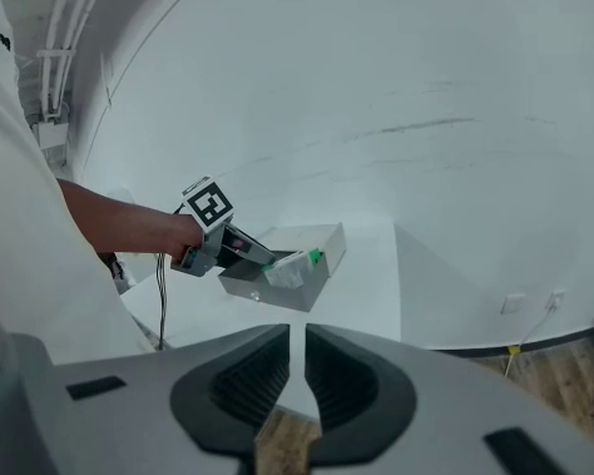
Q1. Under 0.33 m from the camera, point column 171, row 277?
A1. no

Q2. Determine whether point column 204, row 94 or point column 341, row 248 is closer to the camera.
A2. point column 341, row 248

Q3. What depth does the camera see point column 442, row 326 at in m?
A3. 0.668

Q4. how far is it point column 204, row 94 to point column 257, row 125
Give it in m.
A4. 0.326

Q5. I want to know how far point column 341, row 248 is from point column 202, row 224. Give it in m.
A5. 0.334

